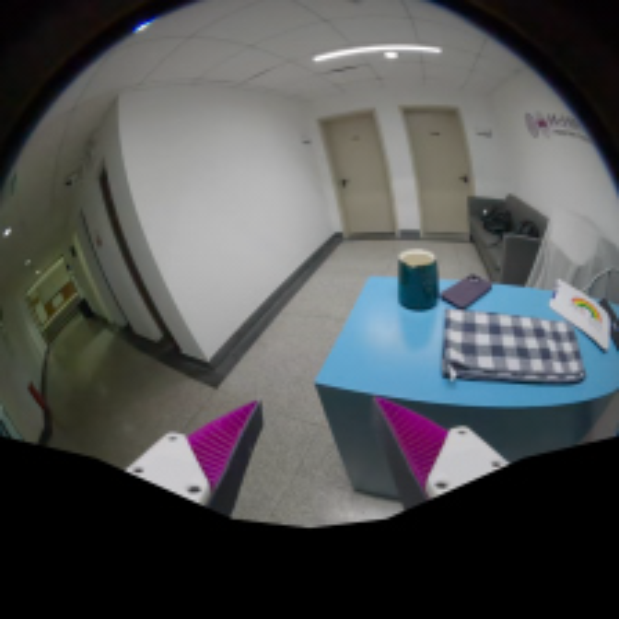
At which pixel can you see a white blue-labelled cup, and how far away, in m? There isn't a white blue-labelled cup in this view.
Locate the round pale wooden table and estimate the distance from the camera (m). No round pale wooden table in view, so I can't say.
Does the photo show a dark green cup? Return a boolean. true
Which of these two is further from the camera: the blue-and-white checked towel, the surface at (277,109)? the surface at (277,109)
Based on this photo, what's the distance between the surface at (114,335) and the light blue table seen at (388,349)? roughly 4.1 m
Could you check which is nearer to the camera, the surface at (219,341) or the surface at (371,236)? the surface at (219,341)
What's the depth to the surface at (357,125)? roughly 2.9 m
